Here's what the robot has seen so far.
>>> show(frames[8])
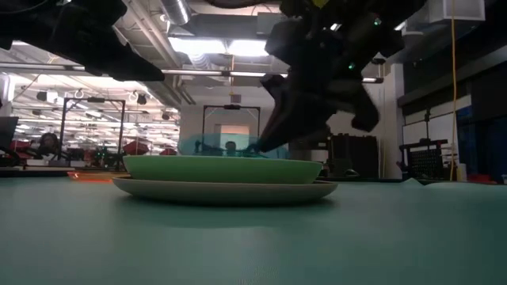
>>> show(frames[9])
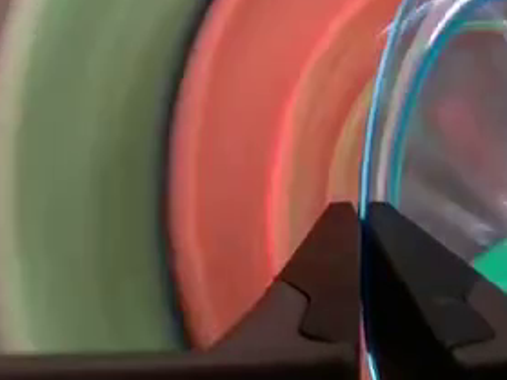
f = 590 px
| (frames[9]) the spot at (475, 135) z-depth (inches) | 5.5 |
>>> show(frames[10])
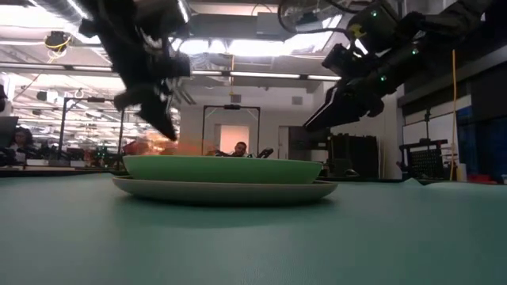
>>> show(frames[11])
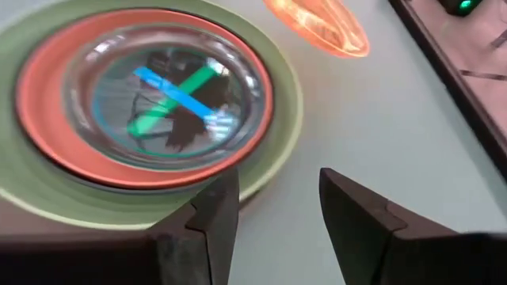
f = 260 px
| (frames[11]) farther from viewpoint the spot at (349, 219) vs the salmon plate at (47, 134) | salmon plate at (47, 134) |
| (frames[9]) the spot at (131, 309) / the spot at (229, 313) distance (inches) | 0.8 |
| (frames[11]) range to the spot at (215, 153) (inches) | 7.5 |
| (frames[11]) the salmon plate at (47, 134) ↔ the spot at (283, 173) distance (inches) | 6.9 |
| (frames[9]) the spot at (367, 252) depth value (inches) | 3.5 |
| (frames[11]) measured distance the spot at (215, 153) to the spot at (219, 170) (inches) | 0.8 |
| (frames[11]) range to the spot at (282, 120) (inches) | 8.6 |
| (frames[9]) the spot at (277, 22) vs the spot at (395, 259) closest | spot at (395, 259) |
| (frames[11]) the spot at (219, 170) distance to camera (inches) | 6.9 |
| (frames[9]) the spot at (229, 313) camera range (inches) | 5.0 |
